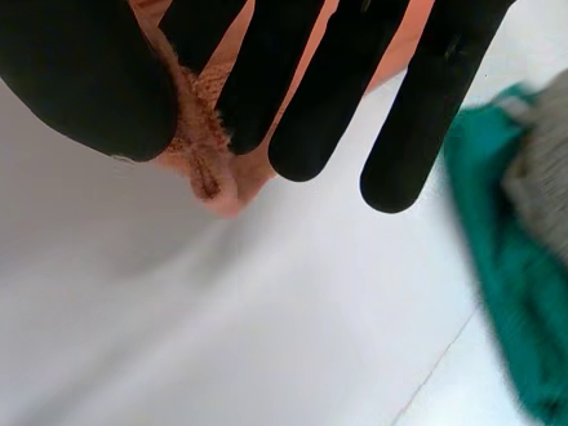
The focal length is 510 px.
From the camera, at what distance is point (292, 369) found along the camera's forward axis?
0.233m

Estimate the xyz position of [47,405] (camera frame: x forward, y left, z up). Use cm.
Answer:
(16.5, 7.9, -6.5)

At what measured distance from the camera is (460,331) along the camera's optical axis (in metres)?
0.320

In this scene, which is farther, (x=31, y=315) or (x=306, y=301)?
(x=306, y=301)

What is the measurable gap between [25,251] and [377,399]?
0.185 m

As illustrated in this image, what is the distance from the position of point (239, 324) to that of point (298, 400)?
1.82 inches

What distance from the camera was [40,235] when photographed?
0.173 metres

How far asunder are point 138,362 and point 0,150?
92 mm

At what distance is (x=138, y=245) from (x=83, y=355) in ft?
0.147

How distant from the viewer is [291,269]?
9.59 inches

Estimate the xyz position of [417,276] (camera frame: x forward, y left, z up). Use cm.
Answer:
(30.5, -7.6, -3.7)

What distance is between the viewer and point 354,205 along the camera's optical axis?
0.281 metres

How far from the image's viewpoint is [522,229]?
0.308m

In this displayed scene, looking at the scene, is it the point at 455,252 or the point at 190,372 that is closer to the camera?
the point at 190,372

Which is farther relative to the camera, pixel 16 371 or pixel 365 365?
pixel 365 365

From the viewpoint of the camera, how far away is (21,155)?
17.2cm

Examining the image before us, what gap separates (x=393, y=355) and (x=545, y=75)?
1.148 ft

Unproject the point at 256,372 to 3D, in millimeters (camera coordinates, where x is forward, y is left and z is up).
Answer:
(220, 12, -68)

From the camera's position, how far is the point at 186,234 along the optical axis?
0.690 ft

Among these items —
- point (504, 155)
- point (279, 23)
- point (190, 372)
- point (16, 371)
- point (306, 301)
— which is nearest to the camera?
point (279, 23)

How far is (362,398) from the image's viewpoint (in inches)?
10.16

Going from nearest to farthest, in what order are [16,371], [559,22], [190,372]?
[16,371]
[190,372]
[559,22]

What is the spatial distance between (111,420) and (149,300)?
44 mm
